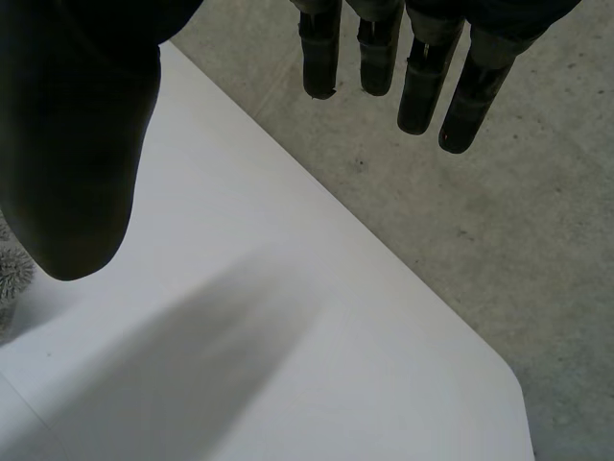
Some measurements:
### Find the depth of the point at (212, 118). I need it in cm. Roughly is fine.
59

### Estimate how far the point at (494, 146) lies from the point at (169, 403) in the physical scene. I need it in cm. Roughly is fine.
55

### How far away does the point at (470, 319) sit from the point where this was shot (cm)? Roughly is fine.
65

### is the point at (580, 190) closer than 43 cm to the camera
nope

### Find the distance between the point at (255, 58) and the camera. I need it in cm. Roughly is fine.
68

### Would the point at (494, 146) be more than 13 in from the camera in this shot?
yep

